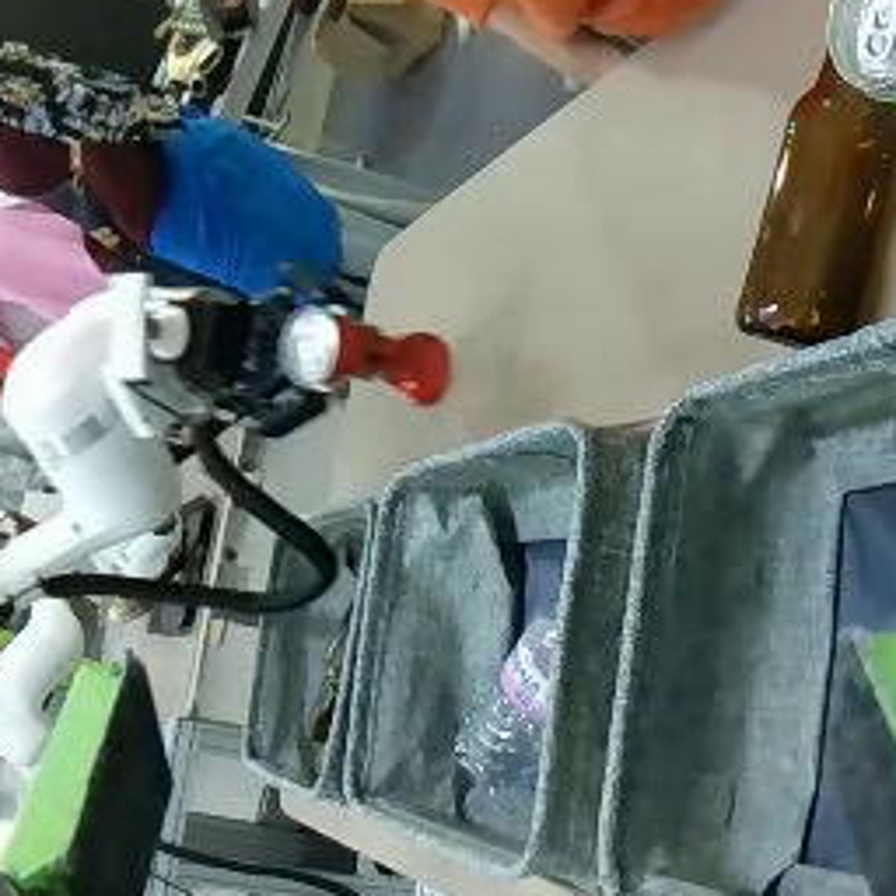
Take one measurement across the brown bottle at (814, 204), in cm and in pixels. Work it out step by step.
Physical span: about 5.4 cm
Endpoints: (771, 193), (882, 223)
Apparent span = sqrt((882 - 771)^2 + (223 - 193)^2) = 115 px
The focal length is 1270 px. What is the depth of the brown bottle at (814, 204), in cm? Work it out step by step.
Depth = focal length * physical span / apparent span = 1270 * 5.4 / 115 = 59.6 cm
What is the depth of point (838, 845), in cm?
47.1
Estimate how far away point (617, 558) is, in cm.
56.8
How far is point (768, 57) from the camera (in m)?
0.710
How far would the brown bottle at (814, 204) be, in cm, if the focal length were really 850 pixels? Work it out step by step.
Depth = focal length * physical span / apparent span = 850 * 5.4 / 115 = 39.9 cm
